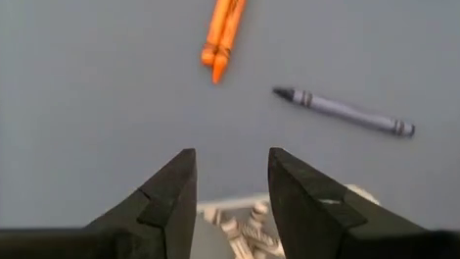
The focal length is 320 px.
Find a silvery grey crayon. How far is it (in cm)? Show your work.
Location: (320, 104)
Endpoints: (273, 89), (413, 132)
Apparent size = √((413 − 273)² + (132 − 89)²) = 146 px
Physical size ≈ 9.3 cm
Depth = focal length × physical size / apparent size = 320 × 9.3 / 146 = 20.4 cm
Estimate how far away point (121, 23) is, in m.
0.22
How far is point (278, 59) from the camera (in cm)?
21.4
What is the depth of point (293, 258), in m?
0.09
